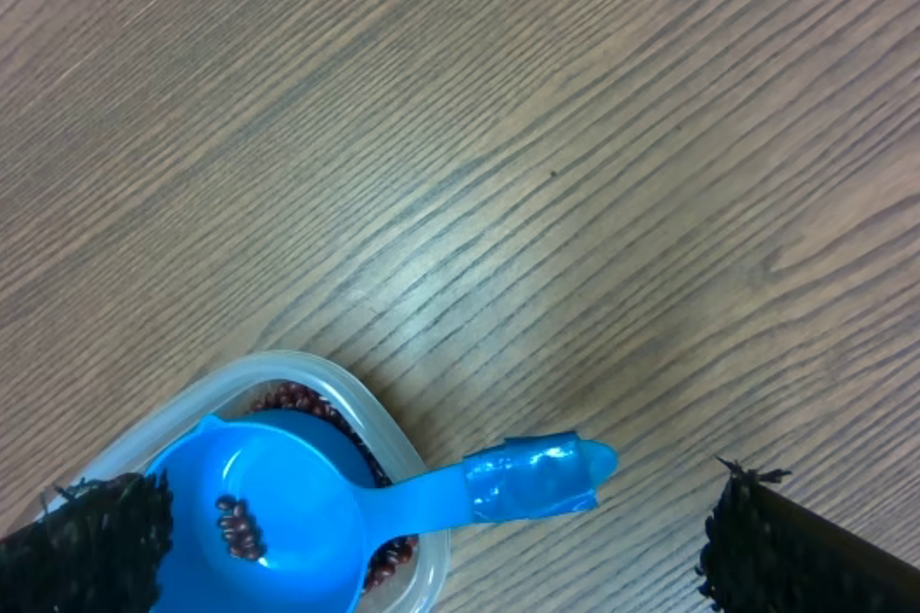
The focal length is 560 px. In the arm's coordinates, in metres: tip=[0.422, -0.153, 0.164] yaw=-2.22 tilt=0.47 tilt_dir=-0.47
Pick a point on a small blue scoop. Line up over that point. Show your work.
Small blue scoop: pixel (279, 459)
Going straight down, the gripper lands at: (480, 385)
Offset right in the image ≈ -0.082 m
Offset up in the image ≈ -0.028 m
Image right, in the arm's axes = (cos(yaw), sin(yaw)) = (cos(-2.22), sin(-2.22)) = (-0.605, -0.797)
Image up, in the arm's axes = (-sin(yaw), cos(yaw)) = (0.797, -0.605)
Move = offset right * image right + offset up * image up = -0.082 * (-0.605, -0.797) + (-0.028) * (0.797, -0.605) = (0.027, 0.082) m
New position = tip + move = (0.422, -0.153) + (0.027, 0.082) = (0.449, -0.071) m
Distance to move = sqrt(0.027^2 + 0.082^2) = 0.086 m
Lined up before moving (within 0.02 m)? 0.086 >= 0.02, so no
